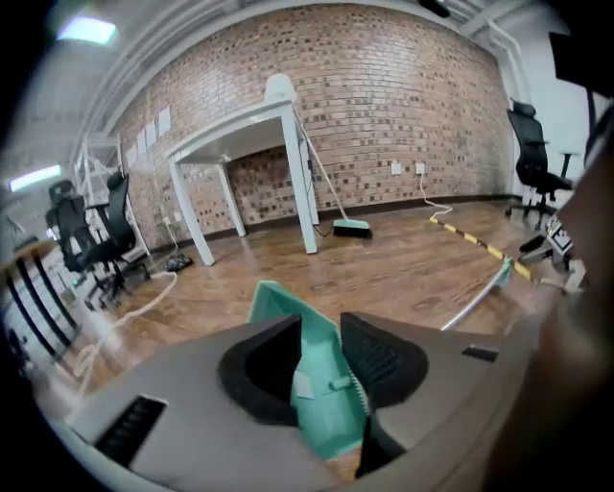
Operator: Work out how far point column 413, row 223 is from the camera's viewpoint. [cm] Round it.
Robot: It's 88 centimeters away.
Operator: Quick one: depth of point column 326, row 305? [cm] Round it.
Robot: About 43 centimeters from the camera.
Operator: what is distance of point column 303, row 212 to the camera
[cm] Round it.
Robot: 69 centimeters.
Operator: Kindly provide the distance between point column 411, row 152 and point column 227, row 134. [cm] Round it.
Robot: They're about 135 centimeters apart.
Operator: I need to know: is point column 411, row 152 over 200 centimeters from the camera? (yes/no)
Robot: no
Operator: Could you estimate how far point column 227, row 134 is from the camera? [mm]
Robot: 525 millimeters.
